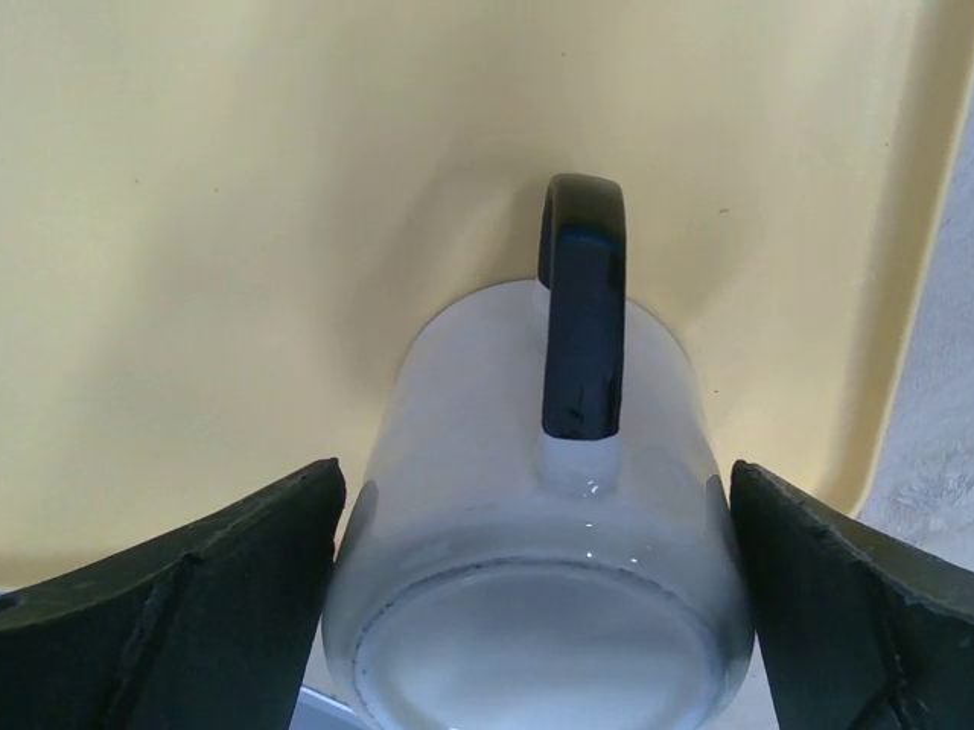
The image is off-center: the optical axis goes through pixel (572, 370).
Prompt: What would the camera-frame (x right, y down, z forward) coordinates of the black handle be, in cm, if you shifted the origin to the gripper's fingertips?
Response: 1.0, -3.5, -4.7

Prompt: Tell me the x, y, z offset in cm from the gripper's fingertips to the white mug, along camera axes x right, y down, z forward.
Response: 0.3, -0.4, -4.6

